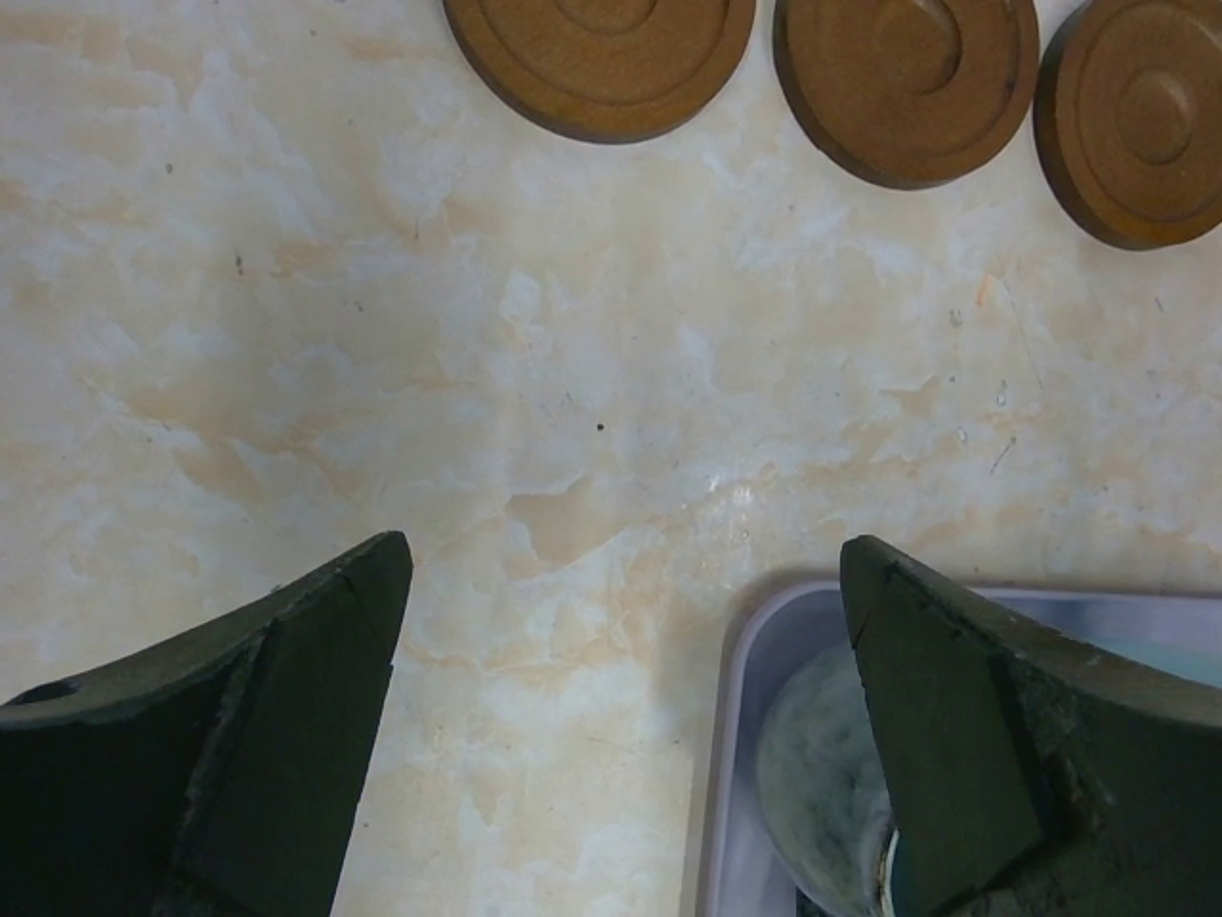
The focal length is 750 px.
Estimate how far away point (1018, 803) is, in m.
0.082
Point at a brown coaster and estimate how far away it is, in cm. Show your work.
Pixel: (604, 71)
Opposite edges: (478, 71), (732, 71)
Apparent size = 732 − 478 = 254 px
True size ≈ 8.8 cm
Distance from the camera = focal length × true size / apparent size = 750 × 8.8 / 254 = 26.0 cm
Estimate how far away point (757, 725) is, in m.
0.274
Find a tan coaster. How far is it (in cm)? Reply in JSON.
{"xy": [1131, 81], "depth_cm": 30.5}
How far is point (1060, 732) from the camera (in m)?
0.074
